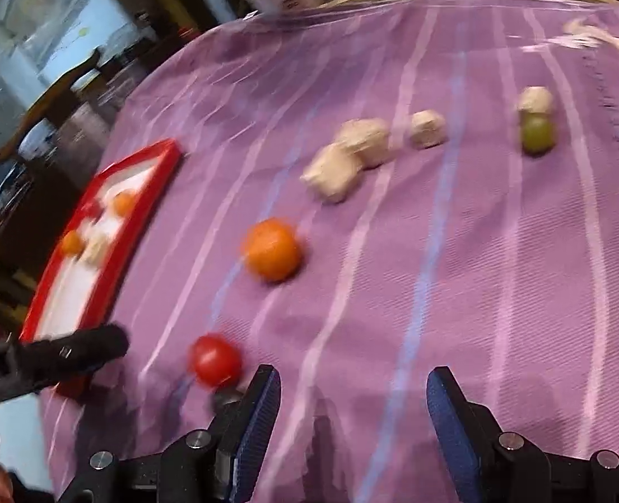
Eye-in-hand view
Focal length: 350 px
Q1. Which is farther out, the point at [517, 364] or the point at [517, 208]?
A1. point at [517, 208]

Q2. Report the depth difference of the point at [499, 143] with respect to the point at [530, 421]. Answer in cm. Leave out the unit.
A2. 8.6

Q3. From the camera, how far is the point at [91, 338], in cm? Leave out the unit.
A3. 14.2

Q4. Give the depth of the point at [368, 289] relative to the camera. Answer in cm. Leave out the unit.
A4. 17.7

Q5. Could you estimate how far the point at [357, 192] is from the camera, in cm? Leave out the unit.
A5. 22.0

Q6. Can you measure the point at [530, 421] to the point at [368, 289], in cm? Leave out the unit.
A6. 10.4

